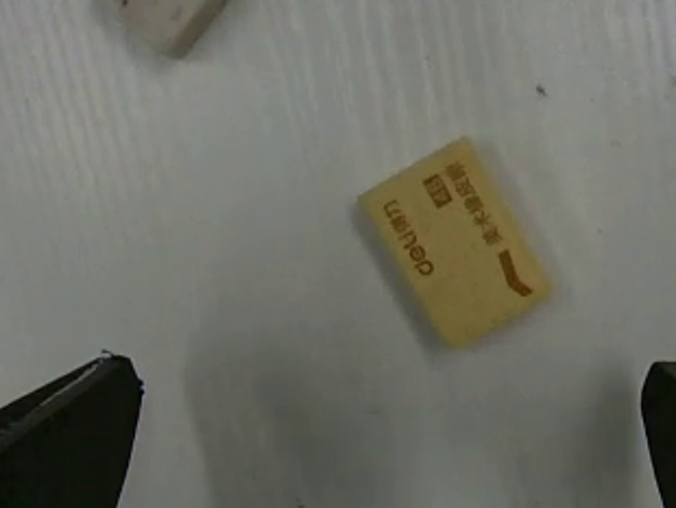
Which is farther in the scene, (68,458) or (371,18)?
(371,18)

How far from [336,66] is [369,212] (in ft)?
0.094

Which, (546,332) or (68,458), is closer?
(68,458)

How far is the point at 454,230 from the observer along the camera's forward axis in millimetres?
150

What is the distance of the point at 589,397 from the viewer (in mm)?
161

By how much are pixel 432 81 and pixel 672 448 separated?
7.6 centimetres

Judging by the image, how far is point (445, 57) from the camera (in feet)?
0.512

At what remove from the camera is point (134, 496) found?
6.87 inches

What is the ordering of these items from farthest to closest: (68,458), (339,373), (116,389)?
(339,373), (116,389), (68,458)

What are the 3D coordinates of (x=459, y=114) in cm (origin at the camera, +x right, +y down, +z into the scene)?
(2.2, -2.6, 15.7)

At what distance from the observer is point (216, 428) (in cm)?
17.0

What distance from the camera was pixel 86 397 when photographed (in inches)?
5.12

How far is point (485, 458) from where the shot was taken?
165 millimetres

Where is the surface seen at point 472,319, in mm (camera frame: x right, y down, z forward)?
(24, 12, 151)

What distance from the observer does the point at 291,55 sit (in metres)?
0.159

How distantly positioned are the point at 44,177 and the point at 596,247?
0.346ft

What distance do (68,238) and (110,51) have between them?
0.037 meters

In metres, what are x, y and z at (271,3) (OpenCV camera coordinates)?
(-0.012, -0.046, 0.158)

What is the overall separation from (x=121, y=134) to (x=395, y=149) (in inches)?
2.05

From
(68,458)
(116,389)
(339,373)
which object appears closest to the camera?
(68,458)

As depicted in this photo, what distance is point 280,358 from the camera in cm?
16.7

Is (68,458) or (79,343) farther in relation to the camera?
(79,343)

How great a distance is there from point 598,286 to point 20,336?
0.370 ft
